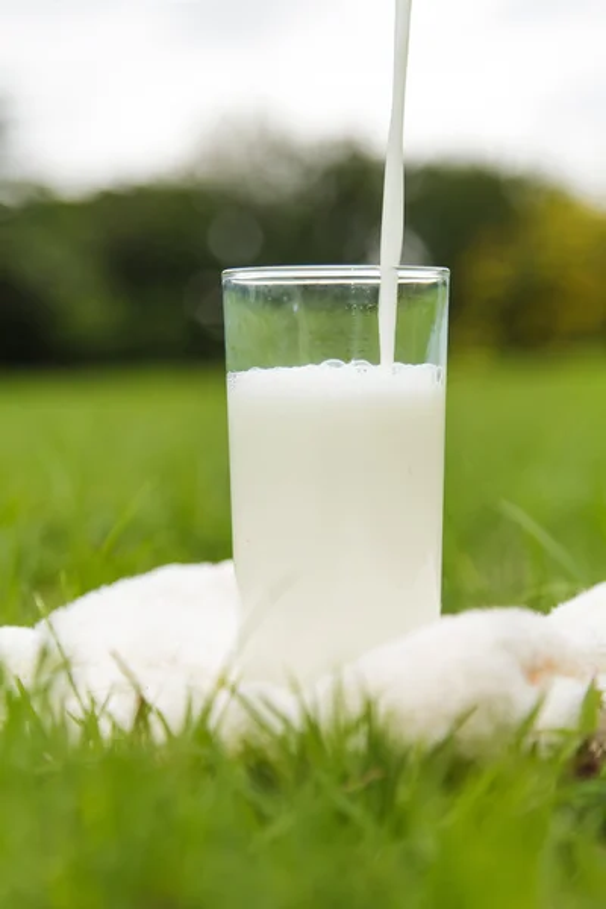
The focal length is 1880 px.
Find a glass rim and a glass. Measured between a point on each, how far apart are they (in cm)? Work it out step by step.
Glass rim: at (331, 274), depth: about 55.8 cm
Glass: at (332, 461), depth: about 55.9 cm
Difference across the image: about 5.5 cm
Depth difference = 55.9 - 55.8 = 0.1 cm
Total distance = sqrt(difference across the image^2 + depth difference^2) = sqrt(5.5^2 + 0.1^2) = 5.5 cm
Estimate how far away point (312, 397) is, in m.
0.558
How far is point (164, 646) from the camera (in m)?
0.579
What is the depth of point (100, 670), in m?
0.558
